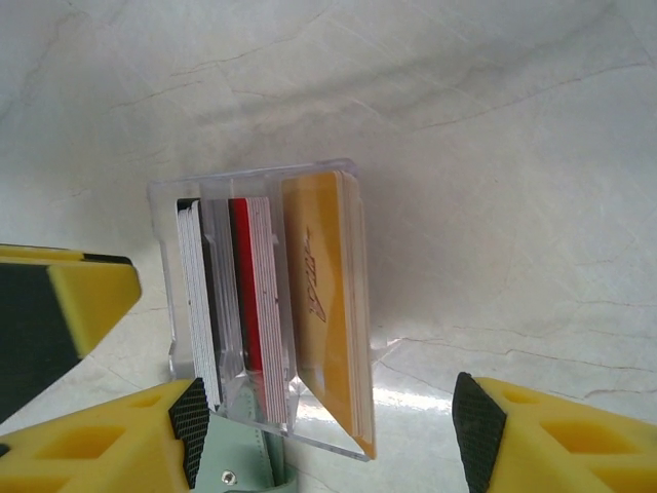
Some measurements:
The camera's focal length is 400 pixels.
(1) Say the depth of the tray located at (236, 467).
Solution: Roughly 22.5 cm.
(2) Is pixel (288, 461) nearer the camera than pixel (436, 240) is? Write 1 for yes and 0 for no.
Solution: 0
(3) What depth would a depth sensor at the camera report for pixel (358, 135)?
Solution: Roughly 18.5 cm.
